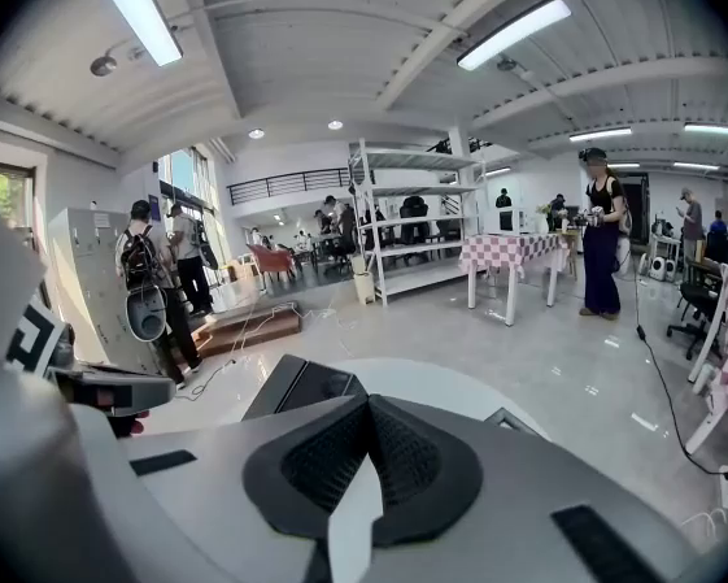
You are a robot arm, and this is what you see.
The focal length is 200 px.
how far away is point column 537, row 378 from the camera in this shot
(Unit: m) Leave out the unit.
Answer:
0.91
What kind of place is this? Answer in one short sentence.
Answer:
It is a large, bright indoor workspace with white walls and a shiny pale floor.
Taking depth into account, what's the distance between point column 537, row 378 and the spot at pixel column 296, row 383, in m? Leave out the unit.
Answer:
1.43
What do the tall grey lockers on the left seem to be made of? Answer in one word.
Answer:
Metal
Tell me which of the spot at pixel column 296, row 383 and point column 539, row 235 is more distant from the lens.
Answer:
point column 539, row 235
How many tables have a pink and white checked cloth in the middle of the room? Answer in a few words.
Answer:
Just one.
